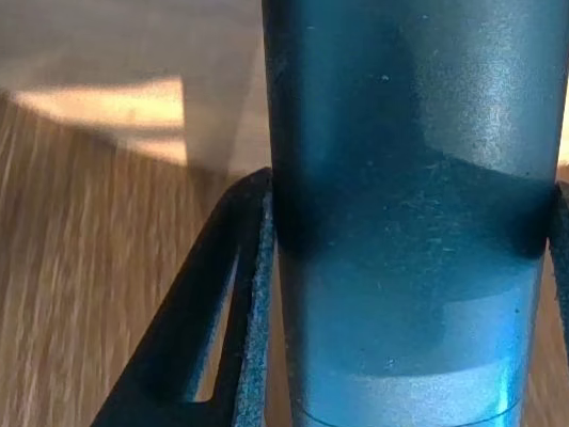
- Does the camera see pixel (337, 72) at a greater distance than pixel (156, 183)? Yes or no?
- no
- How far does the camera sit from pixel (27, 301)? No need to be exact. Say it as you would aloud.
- one hundred sixty-three millimetres
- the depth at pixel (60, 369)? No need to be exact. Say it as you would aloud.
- one hundred fifty-nine millimetres
